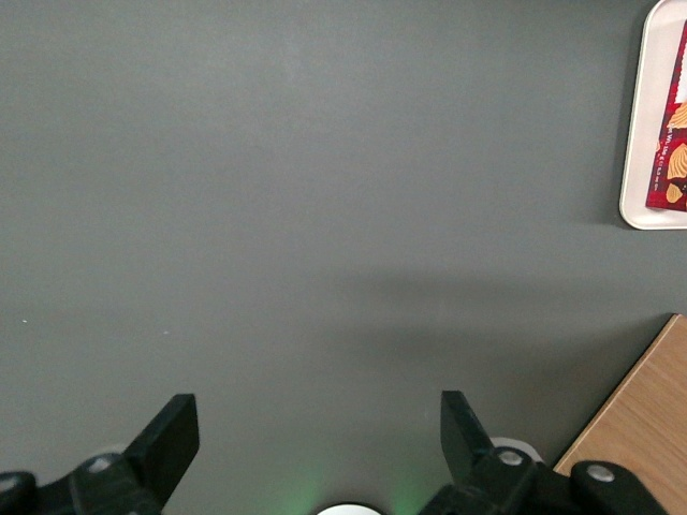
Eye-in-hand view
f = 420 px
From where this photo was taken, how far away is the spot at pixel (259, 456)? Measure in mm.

630 mm.

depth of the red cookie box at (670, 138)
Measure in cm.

49.2 cm.

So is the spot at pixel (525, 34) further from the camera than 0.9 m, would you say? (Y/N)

N.

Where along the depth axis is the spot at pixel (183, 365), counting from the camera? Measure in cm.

59.8 cm.

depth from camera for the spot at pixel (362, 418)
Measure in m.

0.609 m.

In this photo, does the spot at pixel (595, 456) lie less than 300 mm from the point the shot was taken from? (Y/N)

N.

